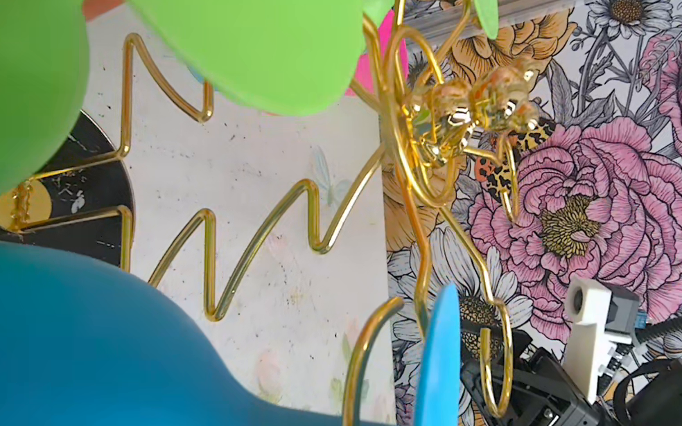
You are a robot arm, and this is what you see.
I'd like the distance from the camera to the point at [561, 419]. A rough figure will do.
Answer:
roughly 31 cm
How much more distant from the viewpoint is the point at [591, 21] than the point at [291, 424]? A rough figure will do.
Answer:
roughly 63 cm
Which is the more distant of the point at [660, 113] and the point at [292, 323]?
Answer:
the point at [660, 113]
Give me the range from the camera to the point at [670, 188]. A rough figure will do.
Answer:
roughly 64 cm
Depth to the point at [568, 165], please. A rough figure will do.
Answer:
roughly 73 cm
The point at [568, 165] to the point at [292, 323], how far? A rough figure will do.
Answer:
roughly 50 cm
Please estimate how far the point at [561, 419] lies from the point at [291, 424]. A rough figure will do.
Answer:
roughly 29 cm
